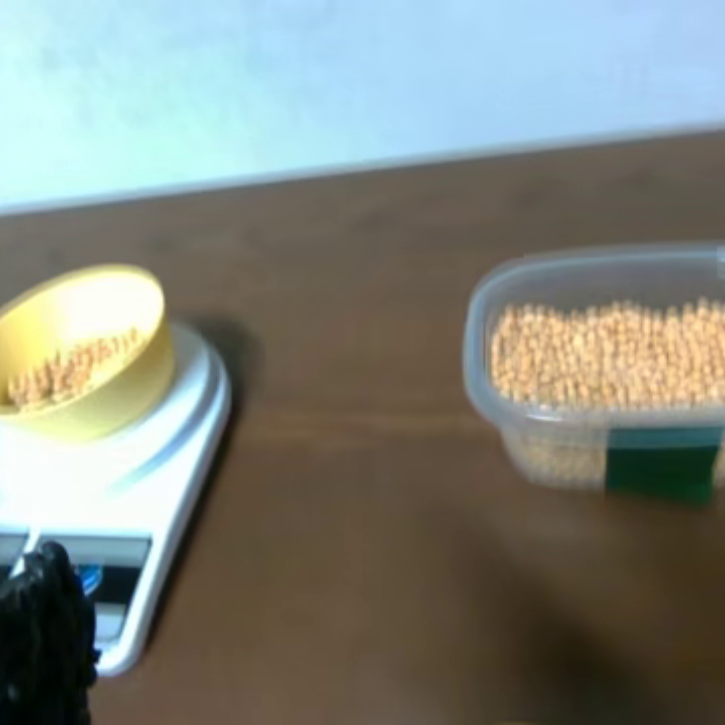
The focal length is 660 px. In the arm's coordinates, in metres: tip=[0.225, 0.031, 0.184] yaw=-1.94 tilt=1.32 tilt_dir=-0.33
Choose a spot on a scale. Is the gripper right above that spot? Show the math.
Scale: at (101, 494)
Spot straight below the gripper: below the image
Offset right in the image ≈ -0.184 m
Offset up in the image ≈ 0.172 m
Image right, in the arm's axes = (cos(yaw), sin(yaw)) = (cos(-1.94), sin(-1.94)) = (-0.361, -0.933)
Image up, in the arm's axes = (-sin(yaw), cos(yaw)) = (0.933, -0.361)
Move = offset right × image right + offset up × image up = -0.184 × (-0.361, -0.933) + 0.172 × (0.933, -0.361) = (0.227, 0.110) m
New position = tip + move = (0.225, 0.031) + (0.227, 0.110) = (0.452, 0.141) m
Distance to move = √(0.227² + 0.110²) = 0.252 m
Lined up (within 0.02 m)? 0.252 ≥ 0.02, so no
